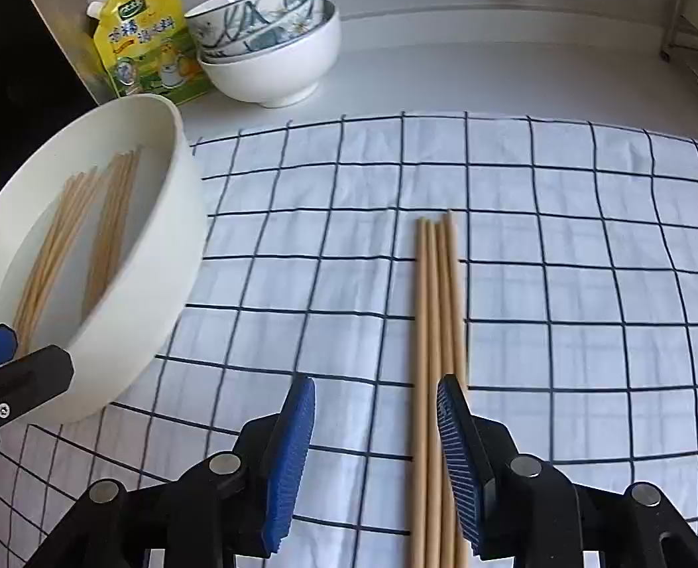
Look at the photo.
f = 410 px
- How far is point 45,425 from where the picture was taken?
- around 24.3 cm
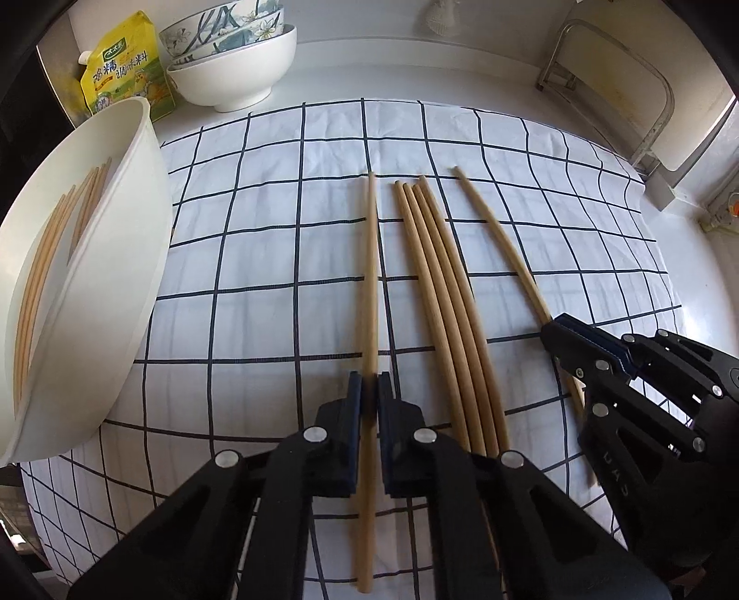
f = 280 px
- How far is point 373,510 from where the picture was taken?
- around 10.6 cm
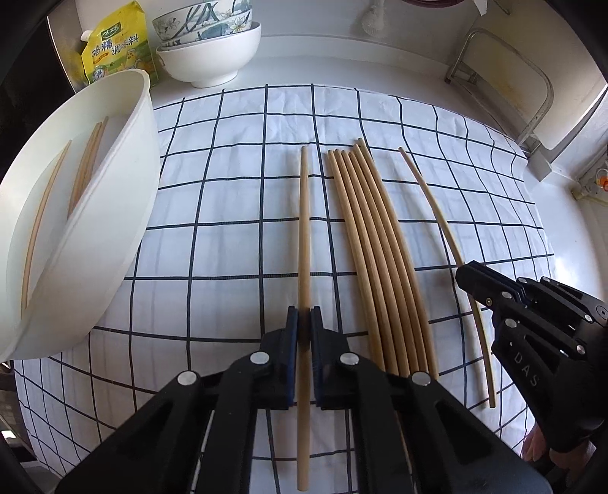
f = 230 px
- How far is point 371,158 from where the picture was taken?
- around 18.2 cm
